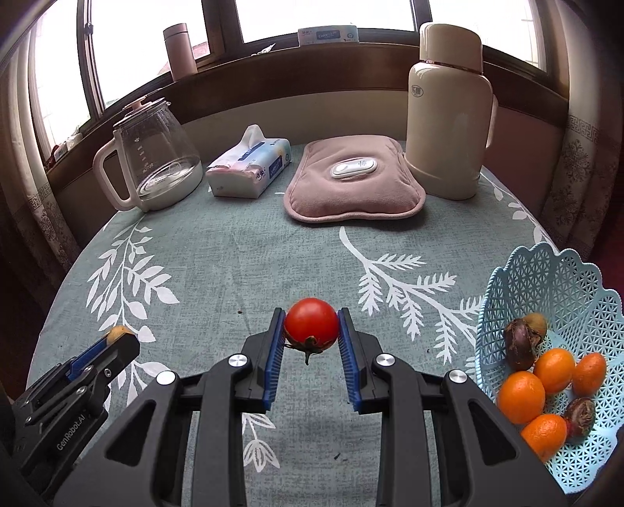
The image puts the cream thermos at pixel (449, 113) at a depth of 219mm.
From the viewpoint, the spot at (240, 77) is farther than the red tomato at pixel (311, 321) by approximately 297mm.
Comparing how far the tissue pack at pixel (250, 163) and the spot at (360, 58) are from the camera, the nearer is the tissue pack at pixel (250, 163).
